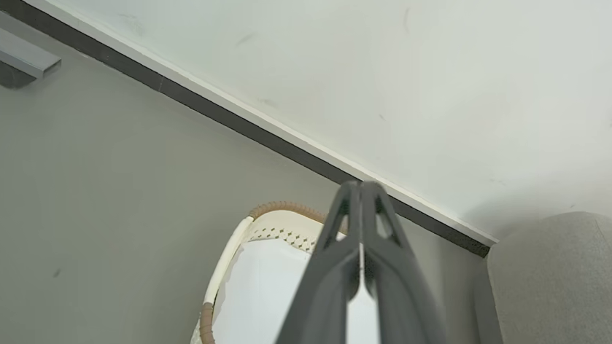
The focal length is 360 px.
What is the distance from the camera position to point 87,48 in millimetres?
680

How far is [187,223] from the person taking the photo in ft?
1.892

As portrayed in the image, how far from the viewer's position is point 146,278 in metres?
0.500

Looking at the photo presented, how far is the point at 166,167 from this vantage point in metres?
0.624

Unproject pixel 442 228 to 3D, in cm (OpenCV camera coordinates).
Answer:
(32.9, 13.7, 83.0)

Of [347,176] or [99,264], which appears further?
[347,176]

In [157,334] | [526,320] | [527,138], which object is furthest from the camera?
[527,138]

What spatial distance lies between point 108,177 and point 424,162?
0.560 meters

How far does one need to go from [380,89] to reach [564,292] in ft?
1.485

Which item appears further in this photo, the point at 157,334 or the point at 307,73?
the point at 307,73

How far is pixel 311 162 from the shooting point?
0.769 meters

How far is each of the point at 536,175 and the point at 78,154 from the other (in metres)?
0.823

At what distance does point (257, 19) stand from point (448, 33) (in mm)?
312

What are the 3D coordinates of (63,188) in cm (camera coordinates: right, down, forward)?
(-33.2, 2.2, 52.7)

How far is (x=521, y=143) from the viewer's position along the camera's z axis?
2.113ft

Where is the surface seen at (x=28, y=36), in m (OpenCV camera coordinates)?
(-0.476, -0.235, 0.652)

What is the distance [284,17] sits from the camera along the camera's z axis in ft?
1.908

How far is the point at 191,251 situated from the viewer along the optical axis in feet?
1.809

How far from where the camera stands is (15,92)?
1.920 ft

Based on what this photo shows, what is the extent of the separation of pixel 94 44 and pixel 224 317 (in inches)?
21.53

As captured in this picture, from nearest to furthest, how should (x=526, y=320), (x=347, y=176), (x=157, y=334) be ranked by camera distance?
(x=157, y=334) < (x=526, y=320) < (x=347, y=176)

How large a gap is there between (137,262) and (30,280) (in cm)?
11.3

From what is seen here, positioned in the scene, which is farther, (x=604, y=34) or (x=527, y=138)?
(x=527, y=138)
